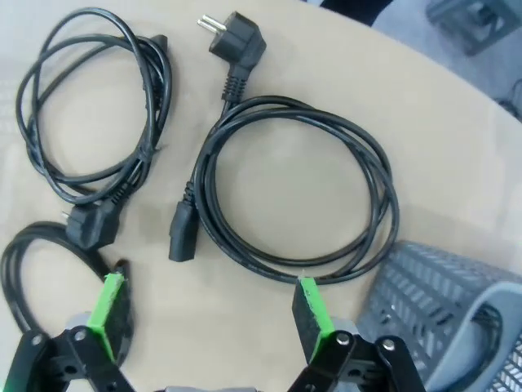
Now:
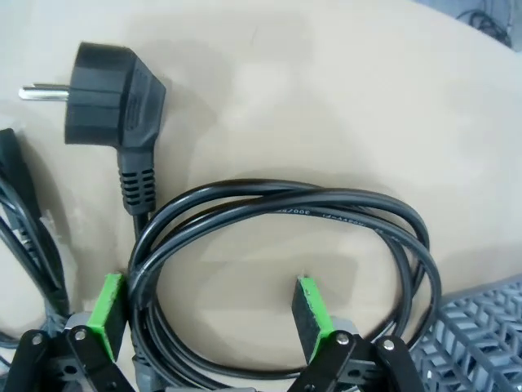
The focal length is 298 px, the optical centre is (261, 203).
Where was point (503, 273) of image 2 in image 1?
[457, 247]
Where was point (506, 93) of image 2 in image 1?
[460, 108]
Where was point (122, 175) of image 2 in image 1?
[230, 77]
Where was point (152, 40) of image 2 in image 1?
[261, 26]
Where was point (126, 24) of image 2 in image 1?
[251, 14]
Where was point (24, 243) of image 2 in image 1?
[149, 97]
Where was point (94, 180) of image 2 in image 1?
[205, 83]
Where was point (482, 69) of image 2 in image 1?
[442, 89]
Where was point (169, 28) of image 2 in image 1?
[271, 23]
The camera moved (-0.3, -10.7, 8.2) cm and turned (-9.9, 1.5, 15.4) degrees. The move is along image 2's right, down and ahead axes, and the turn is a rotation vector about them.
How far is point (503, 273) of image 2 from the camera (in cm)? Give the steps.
Same point in image 1: (457, 247)
Lens distortion: too large to triangulate
Depth by eye ≈ 17.4 cm
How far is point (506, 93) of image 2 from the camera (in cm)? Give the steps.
Same point in image 1: (460, 108)
Lens distortion: too large to triangulate
Depth by eye ≈ 12.9 cm
